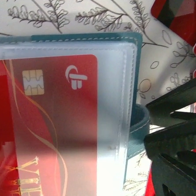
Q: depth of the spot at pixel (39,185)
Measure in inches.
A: Roughly 3.8 inches
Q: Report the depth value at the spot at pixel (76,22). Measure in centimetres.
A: Roughly 9.2 centimetres
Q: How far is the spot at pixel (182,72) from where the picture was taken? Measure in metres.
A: Roughly 0.137 metres
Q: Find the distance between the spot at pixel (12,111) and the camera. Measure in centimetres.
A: Roughly 7.8 centimetres
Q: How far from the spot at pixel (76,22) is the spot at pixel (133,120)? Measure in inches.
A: Roughly 2.5 inches
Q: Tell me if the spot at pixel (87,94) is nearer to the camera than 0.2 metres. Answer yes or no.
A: Yes
